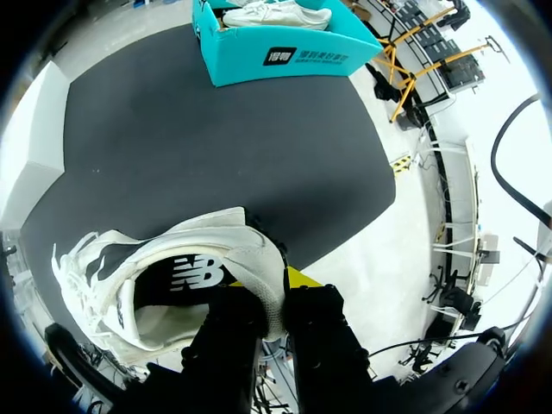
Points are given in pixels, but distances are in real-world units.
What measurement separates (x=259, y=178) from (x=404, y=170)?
196.4cm

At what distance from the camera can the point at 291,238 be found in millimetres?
351

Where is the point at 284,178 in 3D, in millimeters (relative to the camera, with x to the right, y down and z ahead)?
(13, -47, 347)

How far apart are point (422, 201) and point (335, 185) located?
2.19 metres

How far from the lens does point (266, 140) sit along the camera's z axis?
0.34 meters

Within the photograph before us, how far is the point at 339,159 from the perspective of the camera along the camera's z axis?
392mm

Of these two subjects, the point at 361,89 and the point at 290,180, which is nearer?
the point at 290,180

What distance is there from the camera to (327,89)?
392mm

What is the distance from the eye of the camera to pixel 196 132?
0.967 feet

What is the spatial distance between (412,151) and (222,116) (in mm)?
2309

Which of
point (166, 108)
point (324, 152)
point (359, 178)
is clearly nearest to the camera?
point (166, 108)

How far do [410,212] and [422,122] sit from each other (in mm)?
1049

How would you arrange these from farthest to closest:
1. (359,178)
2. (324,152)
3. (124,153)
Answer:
(359,178) → (324,152) → (124,153)

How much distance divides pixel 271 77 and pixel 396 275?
6.956ft

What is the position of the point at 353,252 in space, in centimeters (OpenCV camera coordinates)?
(61.9, 39.8, 136.6)

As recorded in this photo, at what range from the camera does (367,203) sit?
0.42 m

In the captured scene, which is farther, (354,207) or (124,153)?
(354,207)

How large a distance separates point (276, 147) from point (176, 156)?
0.19 m

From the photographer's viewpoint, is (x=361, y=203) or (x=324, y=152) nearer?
(x=324, y=152)

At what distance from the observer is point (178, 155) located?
11.20 inches

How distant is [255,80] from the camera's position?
0.33 m

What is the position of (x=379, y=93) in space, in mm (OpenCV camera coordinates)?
(1148, -1232, 1533)

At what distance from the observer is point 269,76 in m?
0.33
